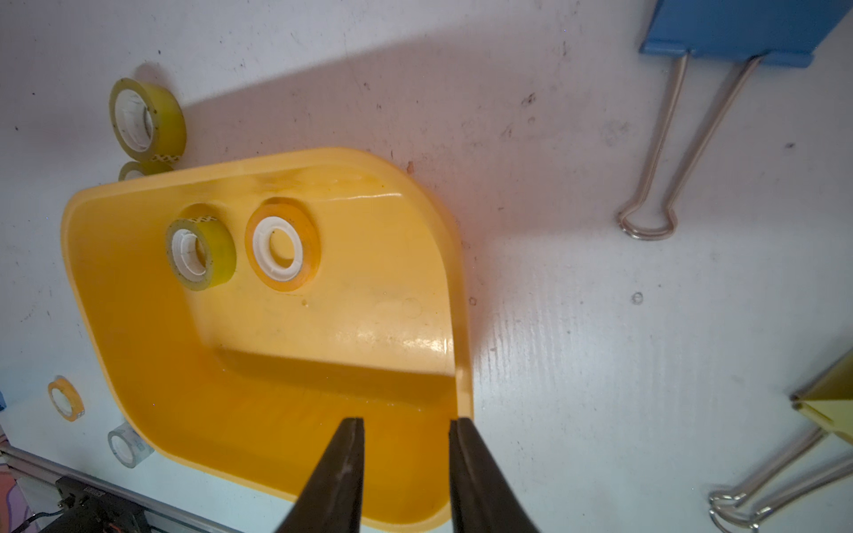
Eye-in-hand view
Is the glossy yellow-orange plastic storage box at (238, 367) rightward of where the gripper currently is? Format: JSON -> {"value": false}
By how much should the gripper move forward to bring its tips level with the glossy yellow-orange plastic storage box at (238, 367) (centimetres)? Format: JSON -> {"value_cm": 12.5}
